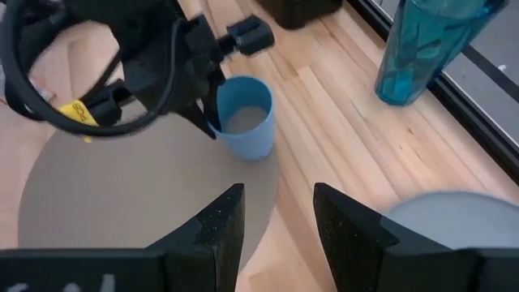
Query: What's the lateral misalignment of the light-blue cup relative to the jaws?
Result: Left by 0.029 m
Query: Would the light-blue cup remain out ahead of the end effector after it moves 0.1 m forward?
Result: Yes
